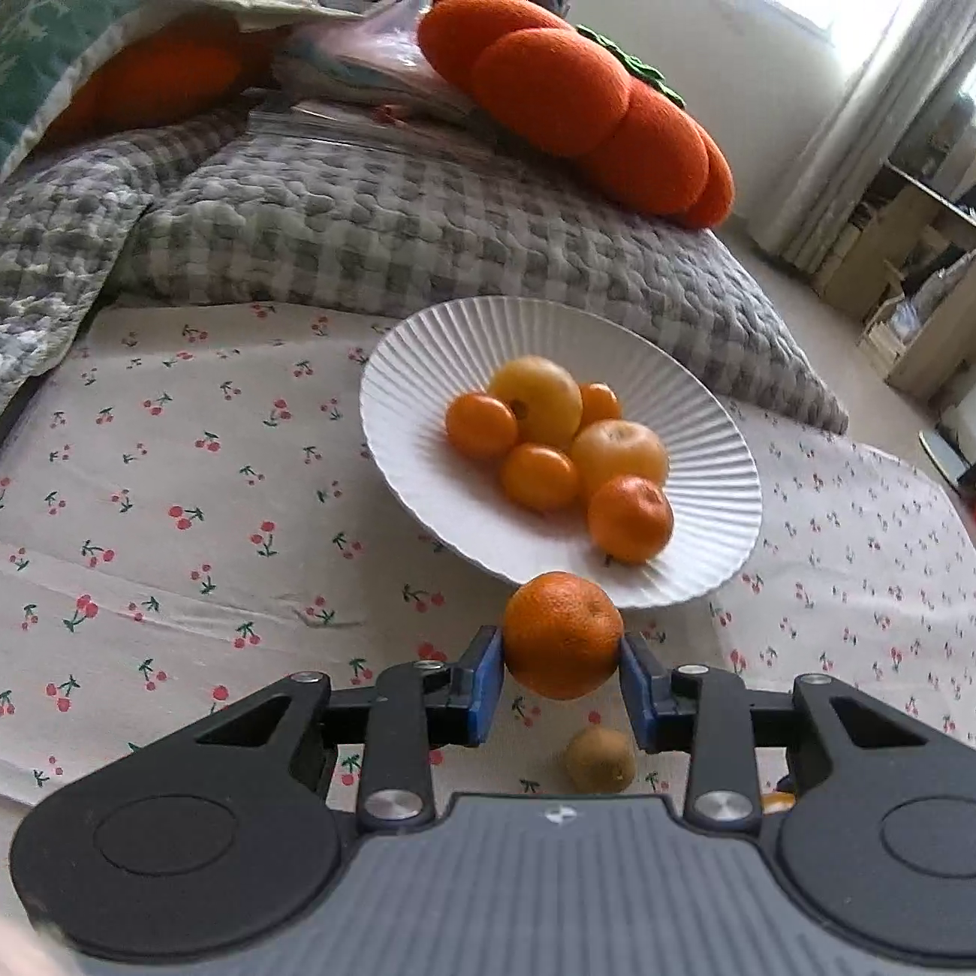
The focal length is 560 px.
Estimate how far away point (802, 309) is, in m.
1.90
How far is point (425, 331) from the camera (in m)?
0.28
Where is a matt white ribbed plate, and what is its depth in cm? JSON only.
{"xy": [445, 350], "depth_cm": 29.1}
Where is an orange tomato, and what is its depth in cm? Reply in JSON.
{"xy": [540, 479], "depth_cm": 25.5}
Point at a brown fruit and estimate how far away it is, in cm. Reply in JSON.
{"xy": [599, 757], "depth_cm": 19.4}
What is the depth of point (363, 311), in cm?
32.8
